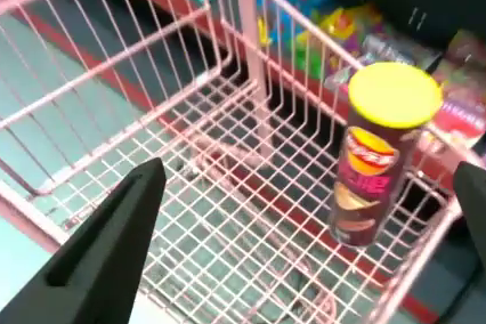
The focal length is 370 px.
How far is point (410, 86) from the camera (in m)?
0.30
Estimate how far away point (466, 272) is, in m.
1.00
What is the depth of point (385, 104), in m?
0.29
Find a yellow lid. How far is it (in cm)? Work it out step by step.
Location: (394, 92)
Edge pixels: (349, 92), (442, 98)
Apparent span = √((442 − 349)² + (98 − 92)²) = 93 px
Physical span ≈ 7.3 cm
Distance = focal length × physical span ÷ apparent span = 370 × 7.3 ÷ 93 = 29.0 cm
